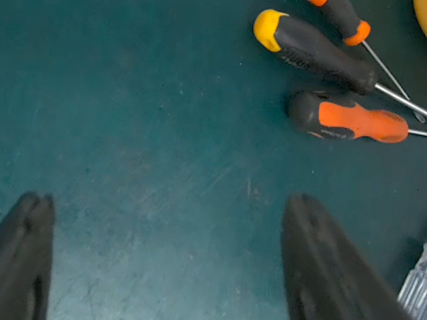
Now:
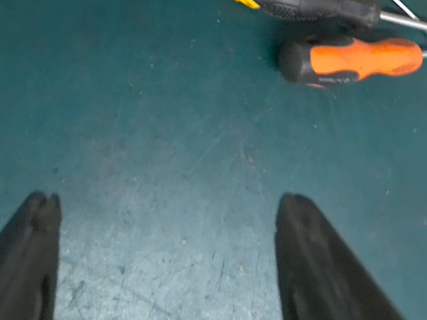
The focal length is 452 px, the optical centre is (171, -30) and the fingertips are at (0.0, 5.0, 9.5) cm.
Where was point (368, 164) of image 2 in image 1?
[353, 215]
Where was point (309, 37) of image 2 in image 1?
[318, 92]
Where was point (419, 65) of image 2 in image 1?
[404, 138]
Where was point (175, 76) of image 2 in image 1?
[200, 106]
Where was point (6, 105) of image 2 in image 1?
[53, 104]
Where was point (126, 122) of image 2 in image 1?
[153, 138]
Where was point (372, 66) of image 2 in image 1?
[366, 129]
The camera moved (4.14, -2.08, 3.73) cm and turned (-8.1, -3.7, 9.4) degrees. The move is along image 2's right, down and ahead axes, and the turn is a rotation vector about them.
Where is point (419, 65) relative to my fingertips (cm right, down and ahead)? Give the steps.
Match in image 1: (404, 138)
Lens distortion: small, but non-square pixels can throw off triangulation
Depth ≈ 25.4 cm
Right of the camera ≈ 14.0 cm
Down from the camera ≈ 5.0 cm
From the fingertips = (right, down, depth) - fingertips = (14.0, 5.0, 25.4) - (0.0, 5.0, 9.5) = (14.0, 0.0, 15.9) cm
Would the fingertips close on that exact spot? no
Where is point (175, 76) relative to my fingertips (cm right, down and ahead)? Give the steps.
Match in image 1: (200, 106)
Lens distortion: small
Corrected for the turn = (200, 106) rotated by (8.1, 3.7, -9.4) degrees = (244, 31)
Disparity in x = 244 - 175 = 69 px
Pixels from centre = 244 - 171 = 73 px
Depth = (focal length · move right - pixels from centre · move ahead) / disparity = (452 · 4.14 - 73 · 3.73) / 69 = (1871.28 - 272.29) / 69 = 1598.99 / 69 = 23.2 cm
Right of the camera ≈ 0.2 cm
Down from the camera ≈ 5.1 cm
From the fingertips = (right, down, depth) - fingertips = (0.2, 5.1, 23.2) - (0.0, 5.0, 9.5) = (0.2, 0.1, 13.7) cm
Would the fingertips close on that exact spot? no
